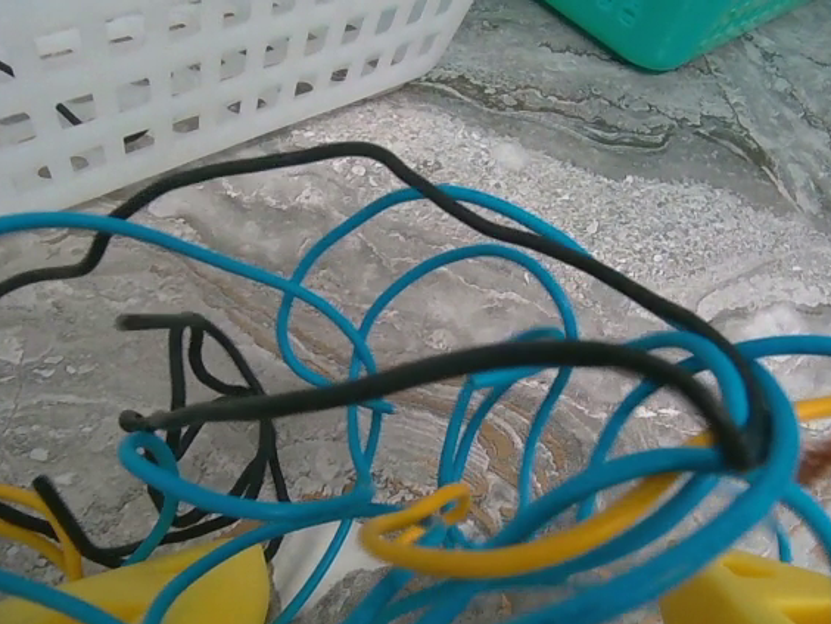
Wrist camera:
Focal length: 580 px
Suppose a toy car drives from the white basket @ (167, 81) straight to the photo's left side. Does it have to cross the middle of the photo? No
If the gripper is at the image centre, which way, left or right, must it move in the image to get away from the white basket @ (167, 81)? Right
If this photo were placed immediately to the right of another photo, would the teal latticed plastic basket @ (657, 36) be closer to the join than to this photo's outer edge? No
